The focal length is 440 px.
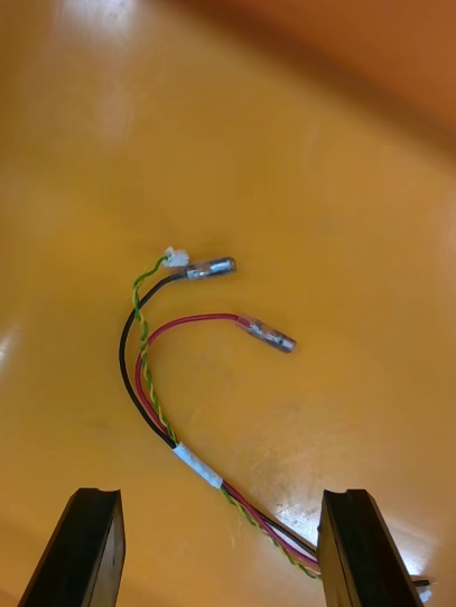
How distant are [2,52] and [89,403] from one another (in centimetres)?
12.7

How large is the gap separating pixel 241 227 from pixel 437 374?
0.087 m

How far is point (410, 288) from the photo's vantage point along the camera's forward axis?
150 millimetres

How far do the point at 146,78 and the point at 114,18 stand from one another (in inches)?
0.78

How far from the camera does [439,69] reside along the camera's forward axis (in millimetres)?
127

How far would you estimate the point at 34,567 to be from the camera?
0.203 metres

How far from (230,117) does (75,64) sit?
2.07 inches

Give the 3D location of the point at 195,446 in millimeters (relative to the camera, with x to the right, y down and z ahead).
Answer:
(-13, 56, 176)

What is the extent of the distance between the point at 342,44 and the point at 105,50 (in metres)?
0.073

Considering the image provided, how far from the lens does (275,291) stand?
15.5cm

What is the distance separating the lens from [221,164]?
5.64 inches

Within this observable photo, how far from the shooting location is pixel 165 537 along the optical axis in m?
0.190

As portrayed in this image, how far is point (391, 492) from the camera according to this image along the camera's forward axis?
174 millimetres

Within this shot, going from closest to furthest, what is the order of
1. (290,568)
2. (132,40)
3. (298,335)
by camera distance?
(132,40), (298,335), (290,568)

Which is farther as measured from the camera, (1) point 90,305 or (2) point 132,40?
(1) point 90,305

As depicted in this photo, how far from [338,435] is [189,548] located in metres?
0.083

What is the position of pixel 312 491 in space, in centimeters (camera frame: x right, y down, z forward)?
(3.3, 7.4, 17.7)

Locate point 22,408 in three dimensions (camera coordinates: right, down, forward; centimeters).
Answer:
(-8.2, 4.2, 17.7)

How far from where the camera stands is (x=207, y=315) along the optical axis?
0.159 m

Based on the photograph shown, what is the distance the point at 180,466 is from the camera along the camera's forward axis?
17.9 cm

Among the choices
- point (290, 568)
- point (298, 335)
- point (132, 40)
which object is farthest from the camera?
point (290, 568)

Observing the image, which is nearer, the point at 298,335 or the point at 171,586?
the point at 298,335
